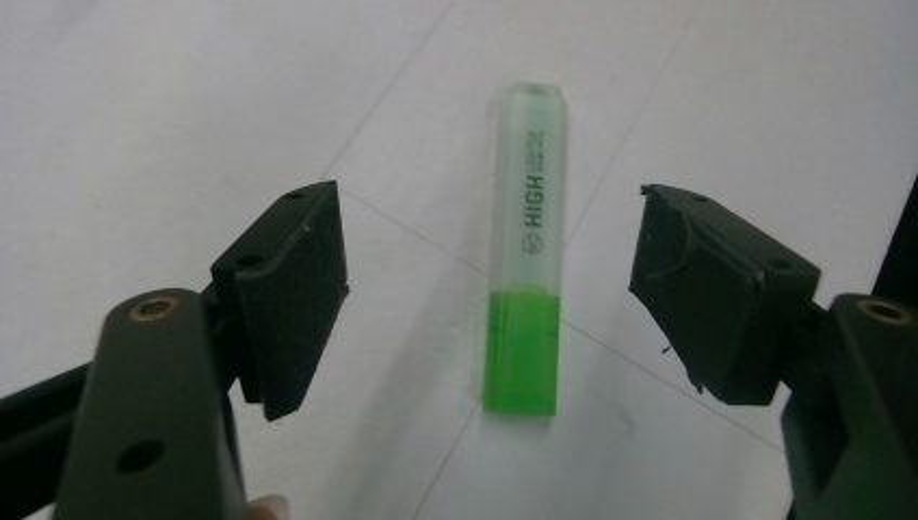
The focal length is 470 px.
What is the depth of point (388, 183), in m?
0.181
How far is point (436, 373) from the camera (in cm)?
16.4
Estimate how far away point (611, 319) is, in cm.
17.0
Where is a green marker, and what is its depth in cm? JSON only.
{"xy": [525, 317], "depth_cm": 15.8}
